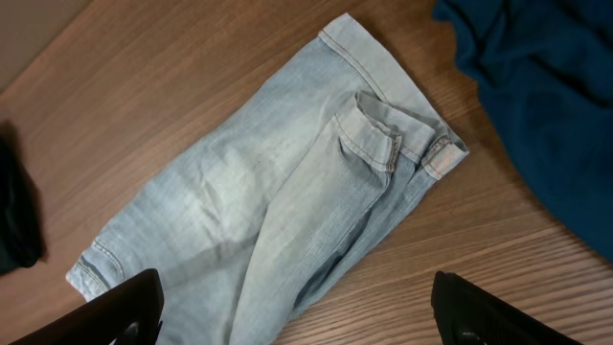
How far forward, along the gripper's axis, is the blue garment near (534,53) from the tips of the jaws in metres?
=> 0.166 metres along the approach axis.
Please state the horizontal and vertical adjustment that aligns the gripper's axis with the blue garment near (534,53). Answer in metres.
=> Move the gripper 0.165 metres right and 0.057 metres up.
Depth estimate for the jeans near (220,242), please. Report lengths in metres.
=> Its depth is about 0.365 metres.
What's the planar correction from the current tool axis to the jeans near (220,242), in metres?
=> The sideways and vertical offset from the gripper's axis to the jeans near (220,242) is 0.099 metres left and 0.157 metres down.
